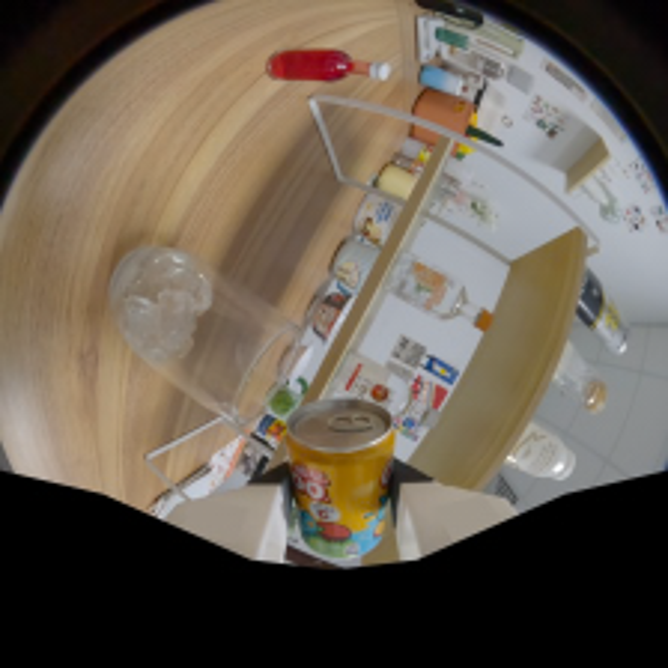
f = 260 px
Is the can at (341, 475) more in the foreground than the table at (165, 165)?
Yes

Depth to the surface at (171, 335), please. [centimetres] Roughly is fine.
11cm

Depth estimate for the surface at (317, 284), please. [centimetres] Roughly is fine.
59cm

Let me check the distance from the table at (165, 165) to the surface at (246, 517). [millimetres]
205mm

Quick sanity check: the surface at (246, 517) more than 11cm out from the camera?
No

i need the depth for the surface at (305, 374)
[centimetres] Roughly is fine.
210cm

